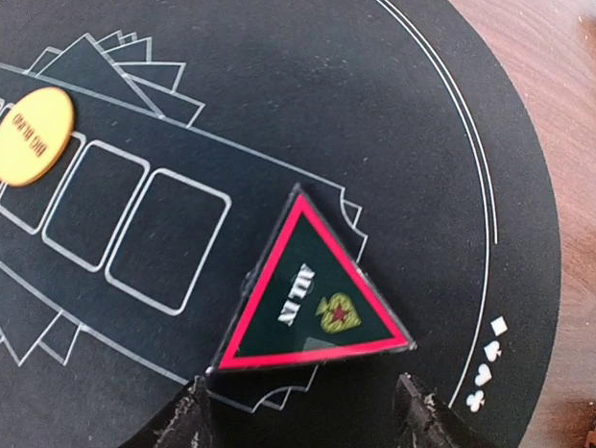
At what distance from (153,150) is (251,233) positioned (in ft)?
0.169

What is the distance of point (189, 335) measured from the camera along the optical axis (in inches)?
4.01

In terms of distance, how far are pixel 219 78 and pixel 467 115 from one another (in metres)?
0.116

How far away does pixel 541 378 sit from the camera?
109 millimetres

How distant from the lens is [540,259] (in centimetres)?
12.2

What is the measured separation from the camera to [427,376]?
10.6 cm

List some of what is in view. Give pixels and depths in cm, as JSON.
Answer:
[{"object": "red triangle marker", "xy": [309, 297], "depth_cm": 9.9}]

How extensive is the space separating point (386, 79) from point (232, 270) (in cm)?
10.6

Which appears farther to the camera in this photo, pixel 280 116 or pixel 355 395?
pixel 280 116

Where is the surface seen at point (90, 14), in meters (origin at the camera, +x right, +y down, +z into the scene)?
(-0.118, -0.118, 0.132)

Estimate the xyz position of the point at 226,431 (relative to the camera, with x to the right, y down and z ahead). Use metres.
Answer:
(-0.025, 0.071, 0.095)

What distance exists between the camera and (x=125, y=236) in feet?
0.352

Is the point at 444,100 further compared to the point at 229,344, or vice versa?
the point at 444,100

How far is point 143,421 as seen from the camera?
0.092 m

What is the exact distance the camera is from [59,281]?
3.94 inches

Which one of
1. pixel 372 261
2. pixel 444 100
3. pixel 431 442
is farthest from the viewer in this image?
pixel 444 100

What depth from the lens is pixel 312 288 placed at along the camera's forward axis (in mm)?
99

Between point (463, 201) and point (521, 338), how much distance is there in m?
0.067
